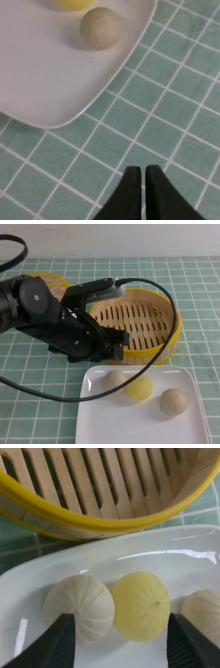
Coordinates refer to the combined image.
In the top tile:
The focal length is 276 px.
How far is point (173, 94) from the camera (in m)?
0.353
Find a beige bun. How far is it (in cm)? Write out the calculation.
Pixel: (100, 28)
Edges: (84, 42), (117, 14)
Size in the image = √((117 − 84)² + (42 − 14)²) = 43 px
Actual size ≈ 5.5 cm
Distance = focal length × actual size ÷ size in the image = 276 × 5.5 ÷ 43 = 35.3 cm
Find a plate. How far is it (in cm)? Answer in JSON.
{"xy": [20, 76], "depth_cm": 35.7}
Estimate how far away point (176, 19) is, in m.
0.394
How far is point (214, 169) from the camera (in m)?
0.316
